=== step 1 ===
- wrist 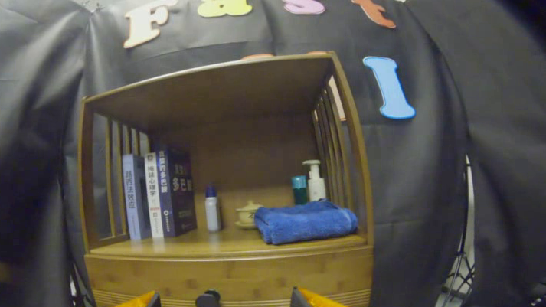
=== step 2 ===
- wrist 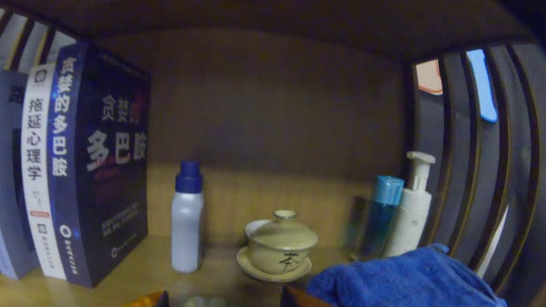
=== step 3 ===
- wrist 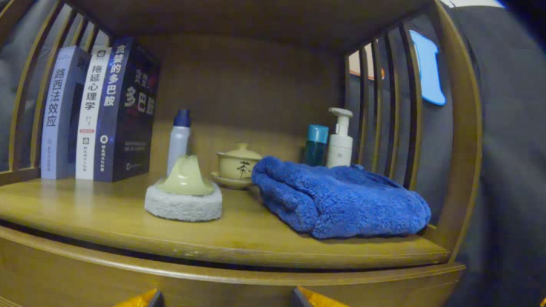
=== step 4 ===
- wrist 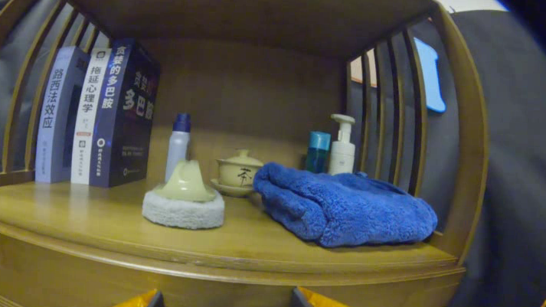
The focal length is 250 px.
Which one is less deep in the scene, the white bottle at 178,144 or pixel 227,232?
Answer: pixel 227,232
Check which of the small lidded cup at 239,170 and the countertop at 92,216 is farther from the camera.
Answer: small lidded cup
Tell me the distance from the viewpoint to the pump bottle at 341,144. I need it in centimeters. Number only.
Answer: 43.8
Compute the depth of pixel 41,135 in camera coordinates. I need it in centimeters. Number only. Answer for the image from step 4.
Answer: 24.6
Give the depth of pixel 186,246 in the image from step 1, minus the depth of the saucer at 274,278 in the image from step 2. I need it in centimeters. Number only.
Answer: 20.9
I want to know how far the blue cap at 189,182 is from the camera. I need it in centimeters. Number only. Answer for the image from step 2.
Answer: 23.5
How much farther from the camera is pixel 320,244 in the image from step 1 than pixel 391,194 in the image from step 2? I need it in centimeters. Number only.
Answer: 9.9
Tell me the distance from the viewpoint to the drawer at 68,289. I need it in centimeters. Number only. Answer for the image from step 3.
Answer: 9.7
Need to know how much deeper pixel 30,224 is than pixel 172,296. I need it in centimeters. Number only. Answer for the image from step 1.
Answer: 11.9
